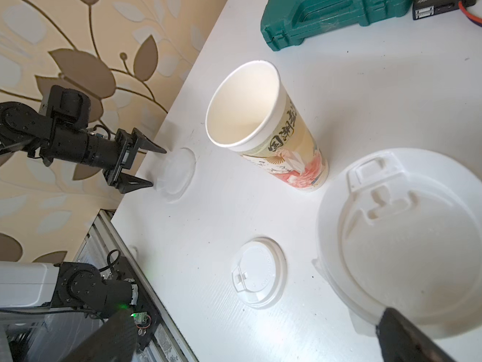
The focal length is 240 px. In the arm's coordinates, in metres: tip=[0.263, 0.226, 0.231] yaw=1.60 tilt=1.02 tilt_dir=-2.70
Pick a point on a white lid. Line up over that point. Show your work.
White lid: at (419, 244)
Where the gripper would land: (367, 314)
Error right in the picture: about 0.061 m
Error up in the picture: about 0.030 m
Picture right, in the arm's axes = (cos(yaw), sin(yaw)) = (cos(1.60), sin(1.60)) = (-0.029, 1.000)
Picture up, in the arm's axes = (-sin(yaw), cos(yaw)) = (-1.000, -0.029)
Move = error right * picture right + error up * picture up = 0.061 * (-0.029, 1.000) + 0.030 * (-1.000, -0.029) = (-0.032, 0.060) m
Goal = tip + move = (0.263, 0.226) + (-0.032, 0.060) = (0.231, 0.286) m
Distance to move = sqrt((-0.032)^2 + 0.060^2) = 0.068 m
Lined up before moving (within 0.02 m)? 0.068 >= 0.02, so no
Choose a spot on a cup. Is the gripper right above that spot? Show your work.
Cup: at (267, 140)
Where the gripper would land: (367, 314)
Error right in the picture: about -0.034 m
Error up in the picture: about 0.135 m
Picture right, in the arm's axes = (cos(yaw), sin(yaw)) = (cos(1.60), sin(1.60)) = (-0.029, 1.000)
Picture up, in the arm's axes = (-sin(yaw), cos(yaw)) = (-1.000, -0.029)
Move = error right * picture right + error up * picture up = -0.034 * (-0.029, 1.000) + 0.135 * (-1.000, -0.029) = (-0.134, -0.038) m
Goal = tip + move = (0.263, 0.226) + (-0.134, -0.038) = (0.129, 0.188) m
Distance to move = sqrt((-0.134)^2 + (-0.038)^2) = 0.139 m
Lined up (within 0.02 m)? 0.139 >= 0.02, so no
